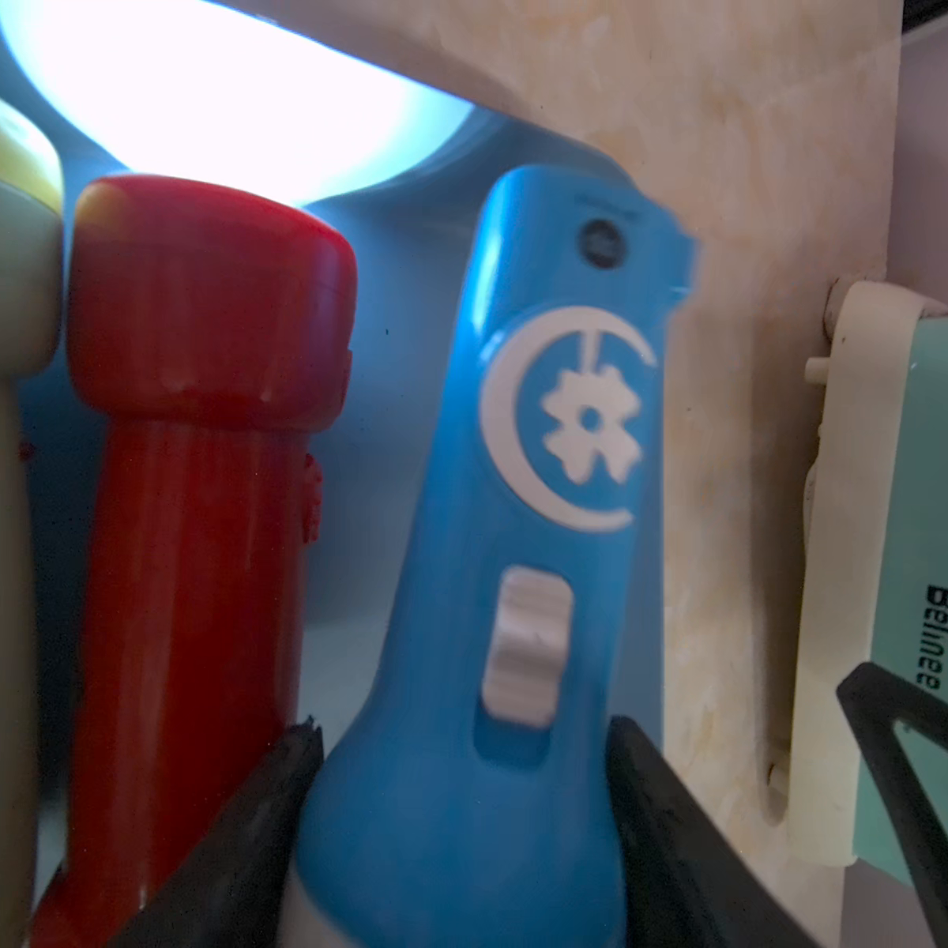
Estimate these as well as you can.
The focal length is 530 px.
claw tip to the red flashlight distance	3.3 inches
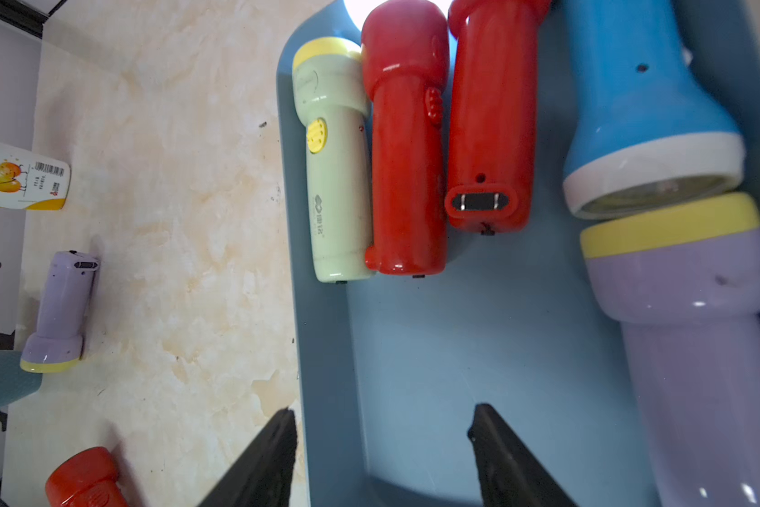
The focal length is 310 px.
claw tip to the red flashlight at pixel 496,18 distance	6.2 inches
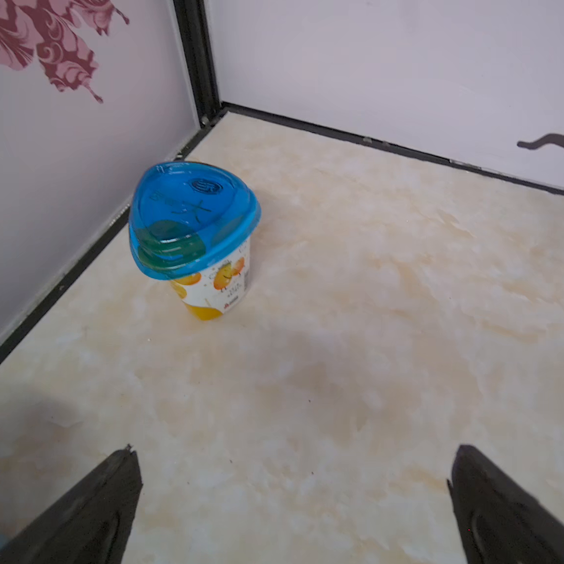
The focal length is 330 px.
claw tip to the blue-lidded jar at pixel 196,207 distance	7.3 inches
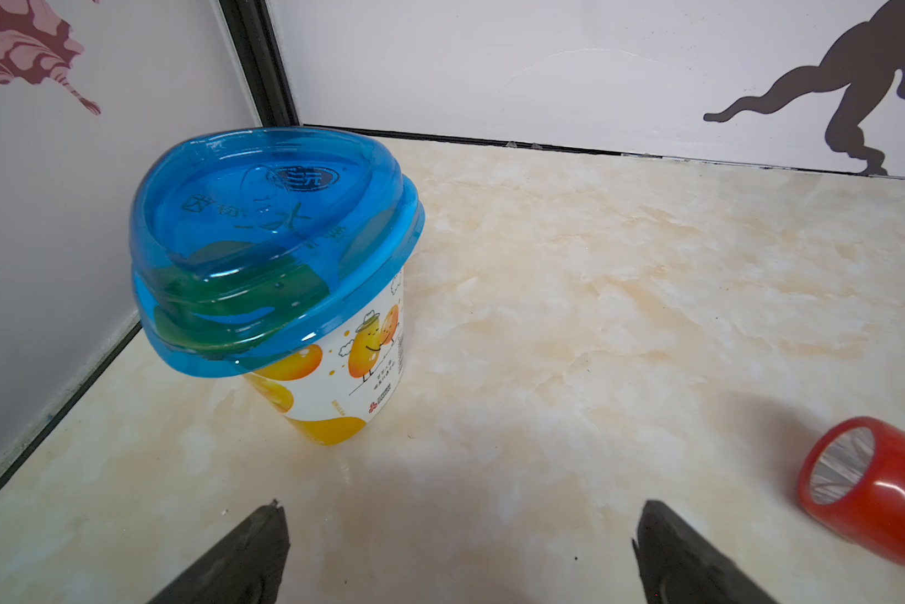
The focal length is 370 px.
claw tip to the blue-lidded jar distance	3.9 inches
